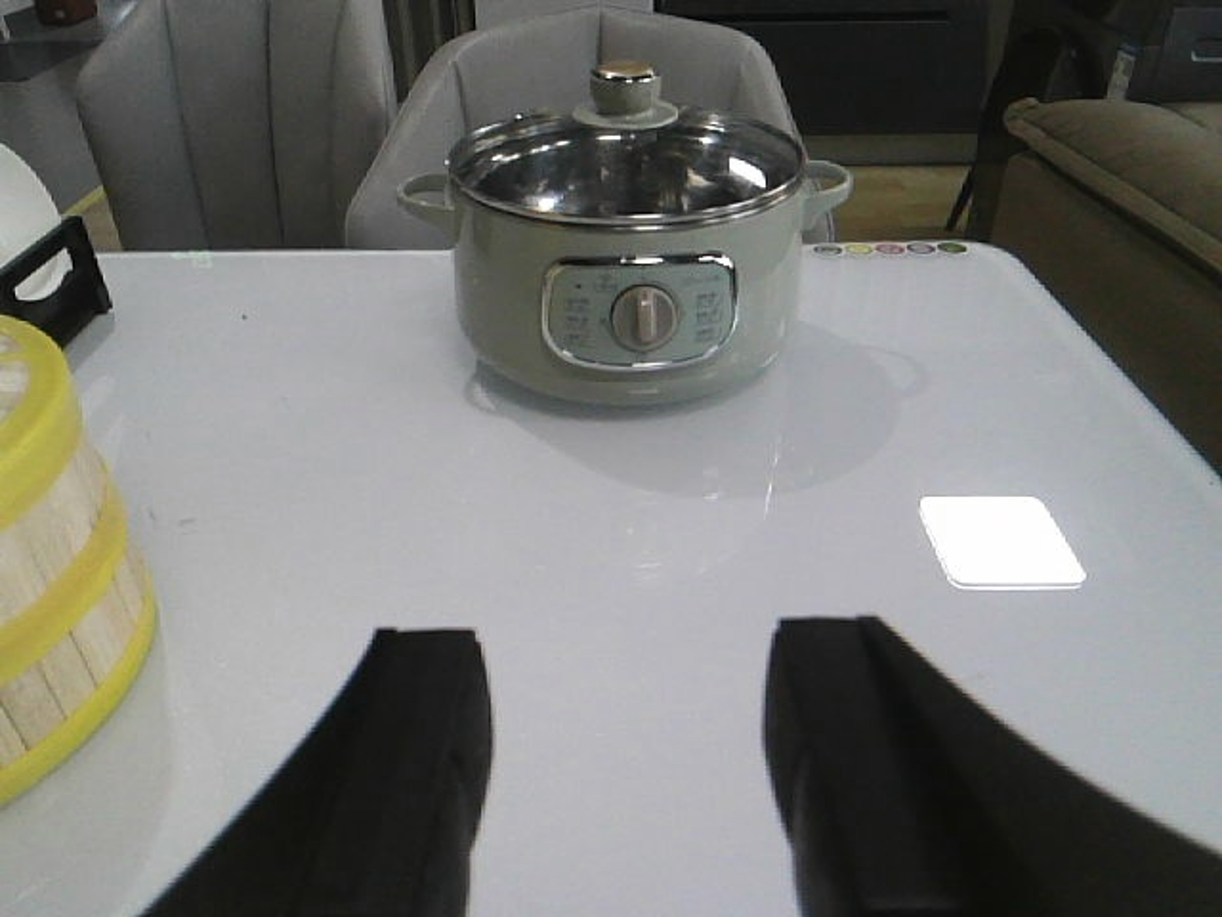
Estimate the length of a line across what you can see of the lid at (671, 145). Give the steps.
Physical span: about 23.3 cm
Edge pixels: (457, 145), (799, 145)
Span in pixels = 799 - 457 = 342 px
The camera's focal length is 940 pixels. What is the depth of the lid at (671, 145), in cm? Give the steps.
Distance from the camera = focal length * physical span / span in pixels = 940 * 23.3 / 342 = 64.0 cm
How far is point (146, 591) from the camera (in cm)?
46.6
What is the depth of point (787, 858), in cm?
35.4
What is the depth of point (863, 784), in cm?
8.6
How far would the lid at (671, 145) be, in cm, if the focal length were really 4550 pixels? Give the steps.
Distance from the camera = focal length * physical span / span in pixels = 4550 * 23.3 / 342 = 310.0 cm
